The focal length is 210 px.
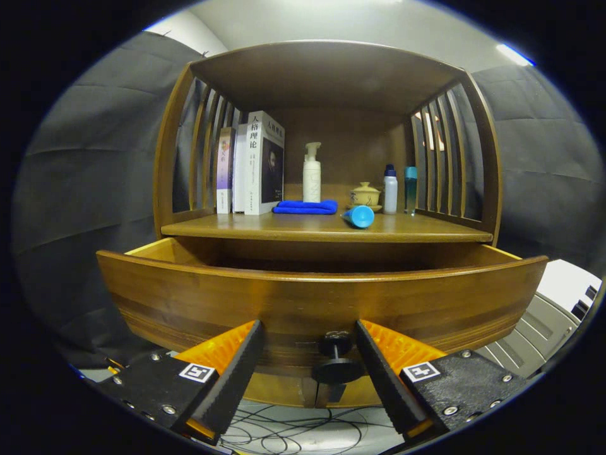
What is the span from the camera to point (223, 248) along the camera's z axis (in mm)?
443

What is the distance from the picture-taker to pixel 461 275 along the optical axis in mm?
122

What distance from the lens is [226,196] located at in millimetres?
453

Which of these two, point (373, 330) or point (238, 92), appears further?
point (238, 92)

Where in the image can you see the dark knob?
[335, 363]

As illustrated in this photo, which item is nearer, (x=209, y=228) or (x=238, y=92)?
(x=209, y=228)

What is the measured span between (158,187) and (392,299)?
13.58 inches

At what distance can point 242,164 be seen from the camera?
1.398ft

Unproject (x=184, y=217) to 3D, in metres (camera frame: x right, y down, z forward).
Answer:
(-0.221, -0.024, 0.339)

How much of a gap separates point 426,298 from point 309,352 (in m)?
0.107

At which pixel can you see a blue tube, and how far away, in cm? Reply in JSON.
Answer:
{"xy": [359, 217], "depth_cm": 27.2}

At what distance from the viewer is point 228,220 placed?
0.349 meters

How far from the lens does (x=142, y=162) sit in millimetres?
661

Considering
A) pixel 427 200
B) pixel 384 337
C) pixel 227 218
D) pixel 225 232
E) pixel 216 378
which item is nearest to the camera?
pixel 216 378

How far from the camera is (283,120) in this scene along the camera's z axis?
55.8 centimetres

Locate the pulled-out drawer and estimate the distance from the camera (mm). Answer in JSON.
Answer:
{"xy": [316, 297], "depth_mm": 133}

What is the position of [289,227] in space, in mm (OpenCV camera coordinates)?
(-19, -1, 288)

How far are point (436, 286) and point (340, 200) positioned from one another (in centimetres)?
48.5

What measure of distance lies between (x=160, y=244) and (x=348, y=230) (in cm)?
27.1

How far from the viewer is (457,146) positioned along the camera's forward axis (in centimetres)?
29.3
